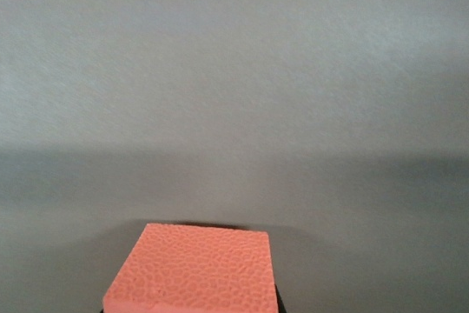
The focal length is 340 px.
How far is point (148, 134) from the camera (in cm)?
18.0
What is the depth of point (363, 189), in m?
0.183
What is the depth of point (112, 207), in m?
0.186
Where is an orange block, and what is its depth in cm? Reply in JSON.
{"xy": [192, 306], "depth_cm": 11.3}
